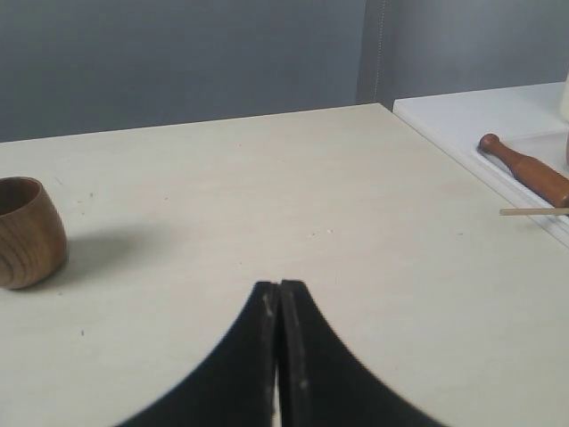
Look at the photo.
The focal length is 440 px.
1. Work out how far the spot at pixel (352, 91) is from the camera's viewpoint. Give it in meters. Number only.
1.012
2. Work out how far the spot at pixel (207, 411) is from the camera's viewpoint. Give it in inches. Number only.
2.5
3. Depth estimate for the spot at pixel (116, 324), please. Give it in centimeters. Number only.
34.4
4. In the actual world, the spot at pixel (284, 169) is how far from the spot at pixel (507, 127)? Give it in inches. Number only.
12.6
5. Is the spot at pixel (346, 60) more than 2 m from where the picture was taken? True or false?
False
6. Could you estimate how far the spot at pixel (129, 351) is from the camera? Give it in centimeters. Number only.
32.3
